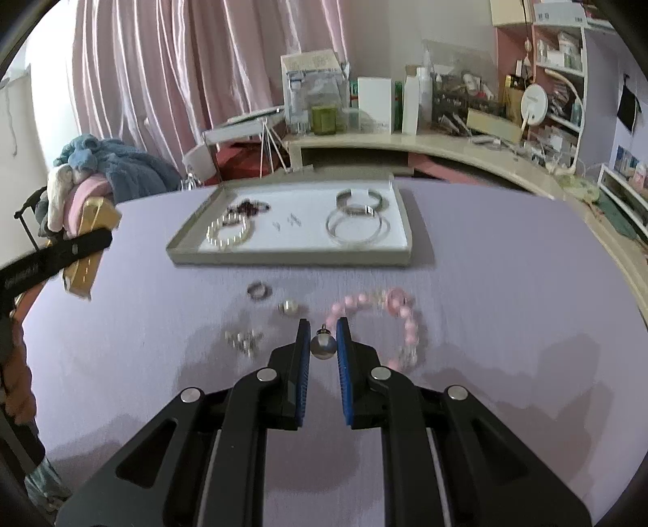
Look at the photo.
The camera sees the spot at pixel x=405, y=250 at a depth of 0.232 meters.
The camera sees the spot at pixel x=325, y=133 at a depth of 0.693 meters.
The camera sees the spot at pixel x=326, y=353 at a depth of 0.117 meters.
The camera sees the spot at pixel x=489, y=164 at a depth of 0.520 meters.
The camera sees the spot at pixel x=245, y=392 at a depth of 0.065 meters.
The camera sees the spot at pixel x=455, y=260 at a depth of 0.253 meters.
